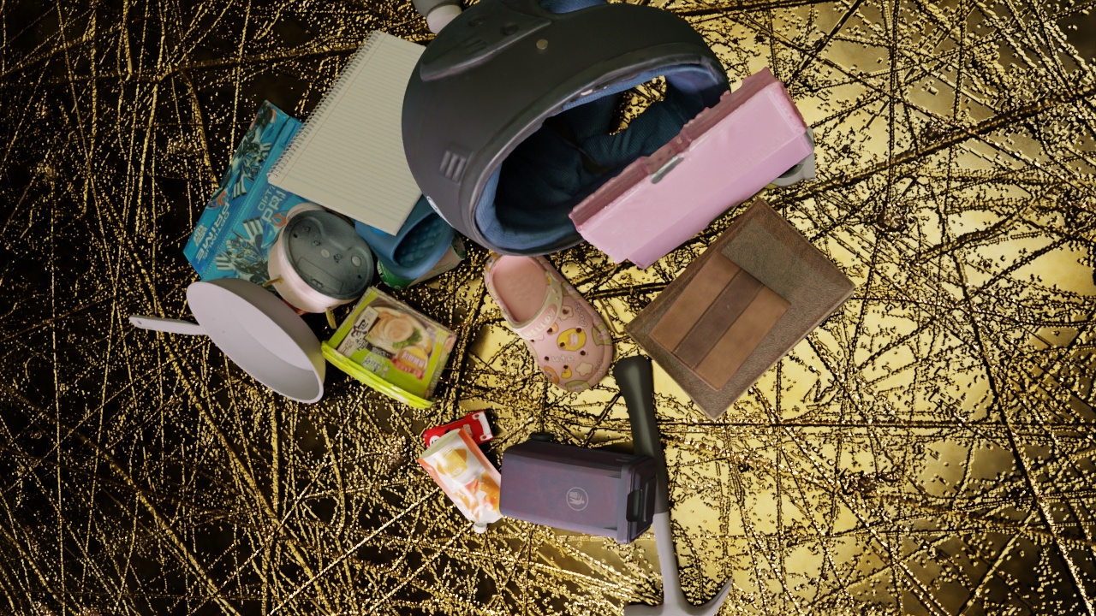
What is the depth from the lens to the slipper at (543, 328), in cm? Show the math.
Edges: (494, 254), (590, 388)
True size across the view ≈ 18.9 cm
Size in the image = √((590 - 494)² + (388 - 254)²) = 165 px
Focal length ≈ 790 px
Distance = focal length × true size / size in the image = 790 × 18.9 / 165 = 90.5 cm
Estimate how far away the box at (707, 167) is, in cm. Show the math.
Edges: (596, 247), (793, 102)
True size across the view ≈ 24.8 cm
Size in the image = √((793 - 596)² + (247 - 102)²) = 245 px
Distance = focal length × true size / size in the image = 790 × 24.8 / 245 = 80.0 cm
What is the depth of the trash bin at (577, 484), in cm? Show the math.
Edges: (502, 478), (655, 503)
True size across the view ≈ 17.1 cm
Size in the image = √((655 - 502)² + (503 - 478)²) = 155 px
Distance = focal length × true size / size in the image = 790 × 17.1 / 155 = 87.2 cm
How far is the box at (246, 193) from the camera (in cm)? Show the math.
Edges: (295, 118), (210, 280)
True size across the view ≈ 23.2 cm
Size in the image = √((295 - 210)² + (280 - 118)²) = 183 px
Distance = focal length × true size / size in the image = 790 × 23.2 / 183 = 100.2 cm
